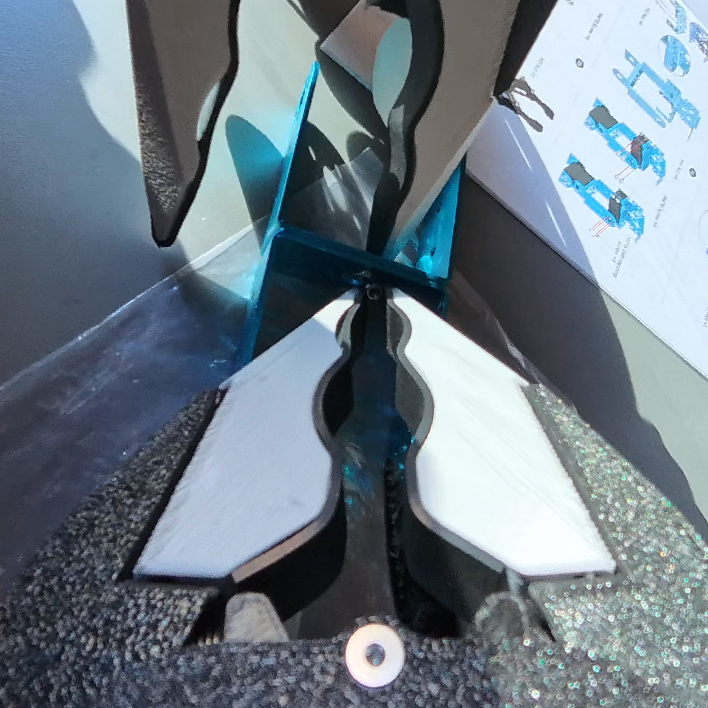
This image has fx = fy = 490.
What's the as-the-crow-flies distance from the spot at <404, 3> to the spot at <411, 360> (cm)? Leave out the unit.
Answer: 10.1
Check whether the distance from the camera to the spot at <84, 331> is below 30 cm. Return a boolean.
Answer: true
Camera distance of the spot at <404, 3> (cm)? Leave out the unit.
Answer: 13.0
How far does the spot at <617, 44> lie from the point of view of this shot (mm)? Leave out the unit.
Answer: 244
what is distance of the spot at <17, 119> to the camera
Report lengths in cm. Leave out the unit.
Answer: 13.8
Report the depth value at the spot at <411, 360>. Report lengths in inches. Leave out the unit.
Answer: 4.0
